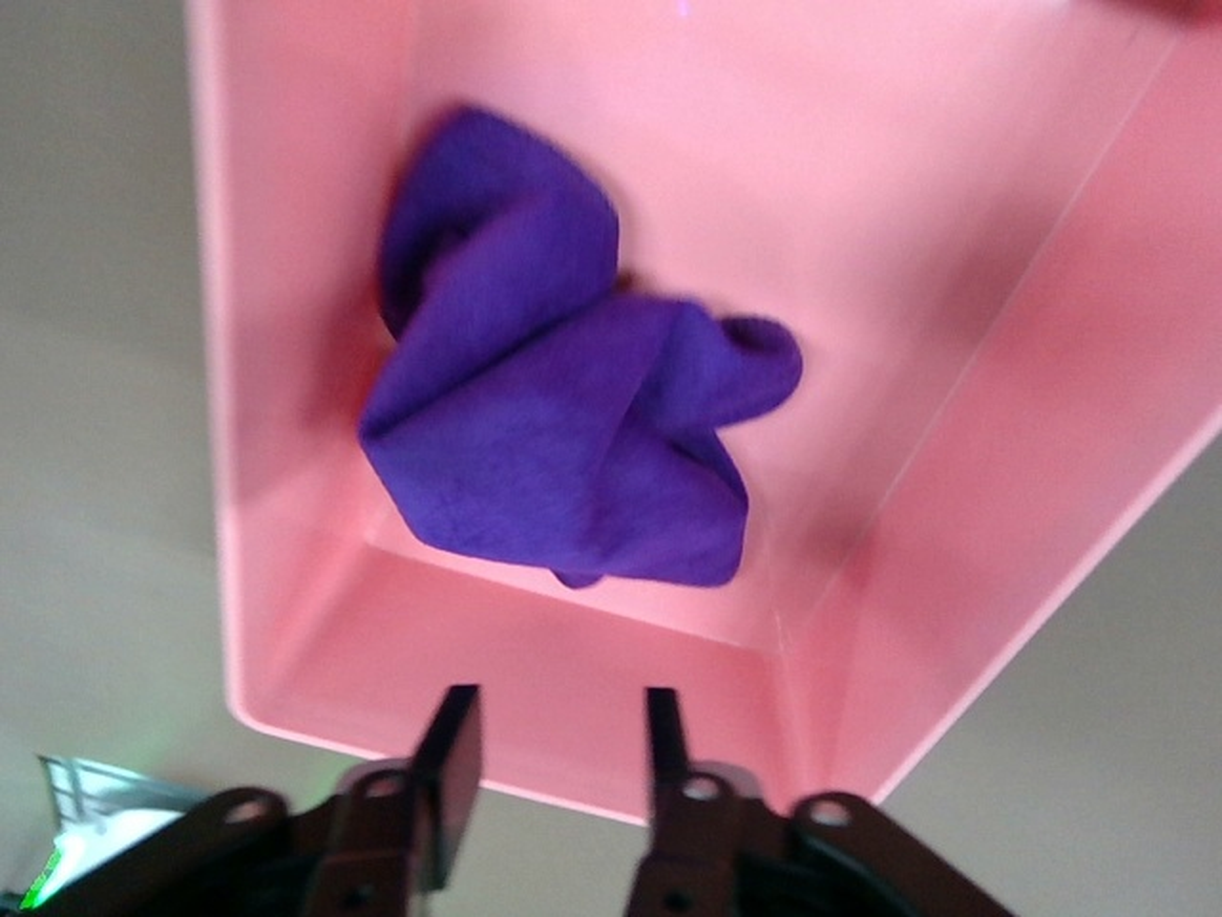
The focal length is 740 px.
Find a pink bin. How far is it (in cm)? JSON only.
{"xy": [965, 191], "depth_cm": 24.1}
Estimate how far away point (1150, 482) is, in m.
0.184
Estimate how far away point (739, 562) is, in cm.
32.3
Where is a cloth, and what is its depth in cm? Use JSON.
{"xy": [548, 405], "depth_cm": 23.7}
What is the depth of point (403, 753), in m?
0.286
